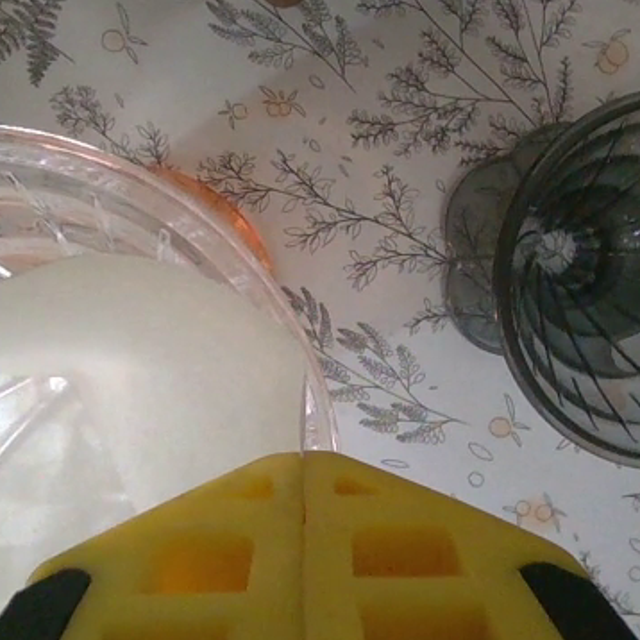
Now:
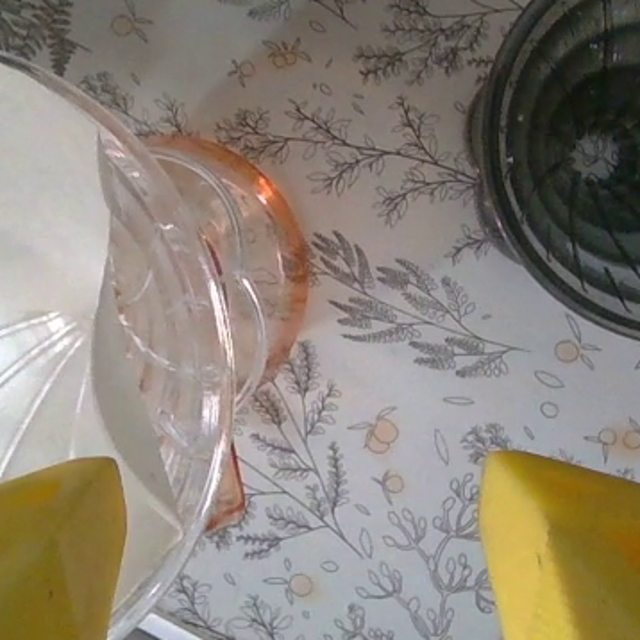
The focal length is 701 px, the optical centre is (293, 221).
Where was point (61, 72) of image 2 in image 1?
[38, 78]
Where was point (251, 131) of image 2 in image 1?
[234, 175]
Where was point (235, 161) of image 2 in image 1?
[215, 203]
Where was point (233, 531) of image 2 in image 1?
hidden
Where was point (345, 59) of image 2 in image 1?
[339, 120]
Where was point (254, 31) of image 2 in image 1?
[252, 74]
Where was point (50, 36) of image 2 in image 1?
[31, 37]
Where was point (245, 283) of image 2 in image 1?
hidden
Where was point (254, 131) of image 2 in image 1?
[237, 176]
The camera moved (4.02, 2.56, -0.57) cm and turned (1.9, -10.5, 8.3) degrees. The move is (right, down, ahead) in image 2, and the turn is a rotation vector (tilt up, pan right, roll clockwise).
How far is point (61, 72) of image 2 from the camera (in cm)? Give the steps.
In image 1: (38, 78)
Lens distortion: small
Corrected for the turn = (38, 78) rotated by (-1.9, 10.5, -8.3) degrees = (161, 136)
Disparity in x = 161 - 61 = 100 px
Pixels from centre = 161 - 293 = -132 px
Depth = (focal length * move right - pixels from centre * move ahead) / disparity = (701 * 4.02 - (-132) * (-0.57)) / 100 = (2818.02 - 75.24) / 100 = 2742.78 / 100 = 27.4 cm
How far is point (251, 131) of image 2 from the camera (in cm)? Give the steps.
In image 1: (234, 175)
Lens distortion: small
Corrected for the turn = (234, 175) rotated by (-1.9, 10.5, -8.3) degrees = (358, 198)
Disparity in x = 358 - 251 = 107 px
Pixels from centre = 358 - 293 = 65 px
Depth = (focal length * move right - pixels from centre * move ahead) / disparity = (701 * 4.02 - 65 * (-0.57)) / 107 = (2818.02 - (-37.05)) / 107 = 2855.07 / 107 = 26.7 cm
